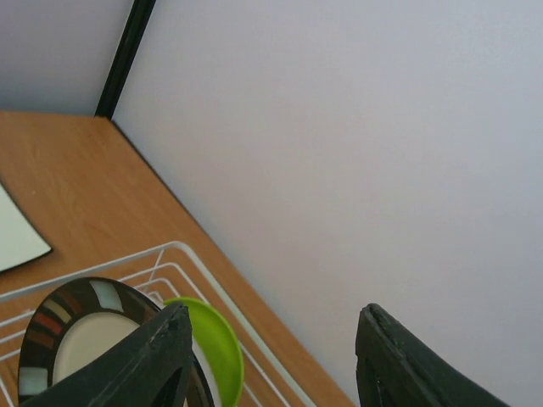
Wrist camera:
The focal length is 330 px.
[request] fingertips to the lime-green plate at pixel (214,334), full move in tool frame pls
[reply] left by 69 mm; down by 236 mm; forward by 194 mm
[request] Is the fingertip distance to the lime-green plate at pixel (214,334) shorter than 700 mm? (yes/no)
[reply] yes
